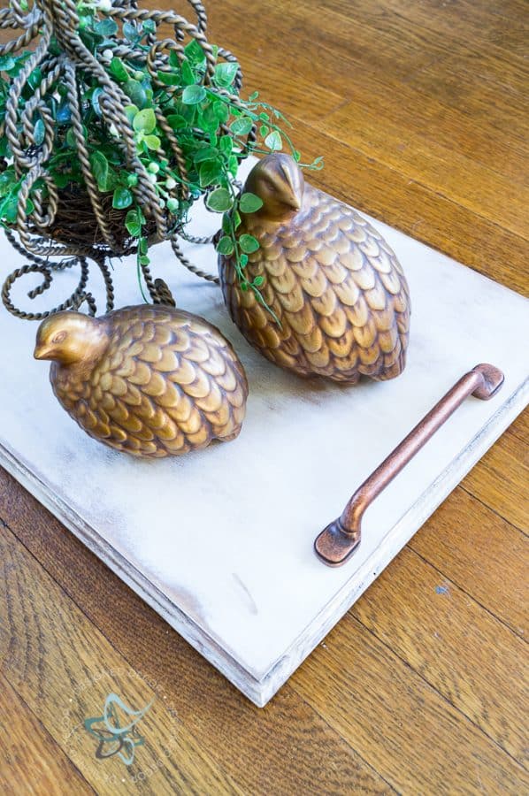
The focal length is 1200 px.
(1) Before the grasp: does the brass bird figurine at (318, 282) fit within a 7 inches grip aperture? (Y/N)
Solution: Y.
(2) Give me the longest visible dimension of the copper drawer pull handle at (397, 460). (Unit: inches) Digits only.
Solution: 5.5
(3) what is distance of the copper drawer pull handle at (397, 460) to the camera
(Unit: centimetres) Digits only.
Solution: 64.1
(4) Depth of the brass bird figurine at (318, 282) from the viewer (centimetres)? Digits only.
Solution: 66.4
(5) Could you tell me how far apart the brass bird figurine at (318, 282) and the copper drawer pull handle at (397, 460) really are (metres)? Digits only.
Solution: 0.108
